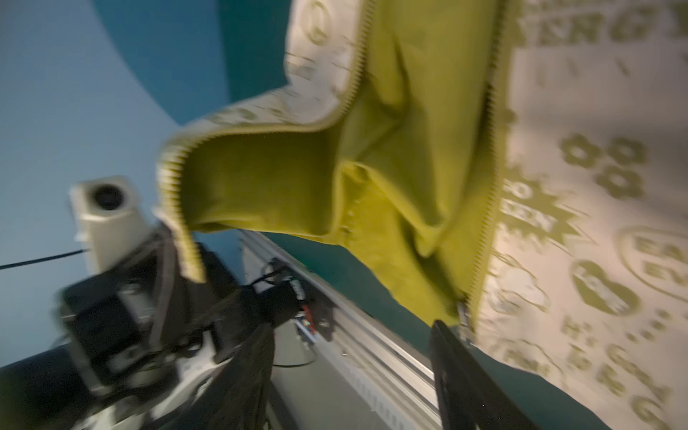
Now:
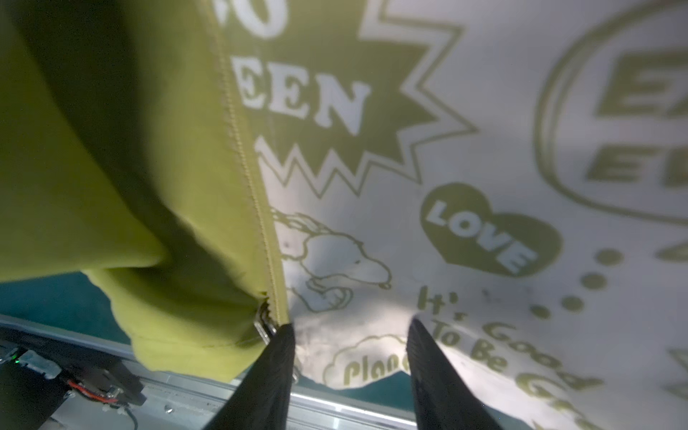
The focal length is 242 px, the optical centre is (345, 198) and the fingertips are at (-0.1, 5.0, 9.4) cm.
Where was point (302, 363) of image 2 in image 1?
[477, 338]
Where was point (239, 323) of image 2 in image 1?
[448, 302]
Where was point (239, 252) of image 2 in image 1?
[457, 265]
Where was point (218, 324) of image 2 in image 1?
[441, 297]
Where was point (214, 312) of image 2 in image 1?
[440, 291]
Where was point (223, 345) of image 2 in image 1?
[441, 308]
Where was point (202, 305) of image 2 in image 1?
[437, 285]
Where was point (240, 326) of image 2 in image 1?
[448, 304]
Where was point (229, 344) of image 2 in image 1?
[443, 309]
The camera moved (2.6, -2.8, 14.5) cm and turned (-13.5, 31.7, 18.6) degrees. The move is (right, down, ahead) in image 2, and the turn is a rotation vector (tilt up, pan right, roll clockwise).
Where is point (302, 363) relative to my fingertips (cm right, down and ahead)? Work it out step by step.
Match in image 1: (477, 338)
Lens distortion: small
Without the rotation = (477, 338) rotated by (13.5, -31.7, -18.6) degrees = (350, 237)
Parallax in y = 237 − 363 = -126 px
Pixels from centre = 237 − 198 = 39 px
Depth = (focal length × move down − pixels from centre × move ahead) / parallax = (242 × (-2.8) − 39 × 14.5) / (-126) = (-677.6 − 565.5) / (-126) = -1243.1 / (-126) = 9.9 cm
Right of the camera ≈ -1.8 cm
Down from the camera ≈ 6.3 cm
Offset = (right, down, depth) − fingertips = (-1.8, 6.3, 9.9) − (-0.1, 5.0, 9.4) = (-1.7, 1.3, 0.5) cm
Would closing now pinch that exact spot? maybe
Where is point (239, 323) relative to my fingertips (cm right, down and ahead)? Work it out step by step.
Match in image 1: (448, 302)
Lens distortion: small
Without the rotation = (448, 302) rotated by (13.5, -31.7, -18.6) degrees = (323, 221)
Parallax in y = 221 − 323 = -102 px
Pixels from centre = 221 − 198 = 23 px
Depth = (focal length × move down − pixels from centre × move ahead) / parallax = (242 × (-2.8) − 23 × 14.5) / (-102) = (-677.6 − 333.5) / (-102) = -1011.1 / (-102) = 9.9 cm
Right of the camera ≈ -4.4 cm
Down from the camera ≈ 4.8 cm
Offset = (right, down, depth) − fingertips = (-4.4, 4.8, 9.9) − (-0.1, 5.0, 9.4) = (-4.3, -0.2, 0.5) cm
Would closing now pinch that exact spot? maybe
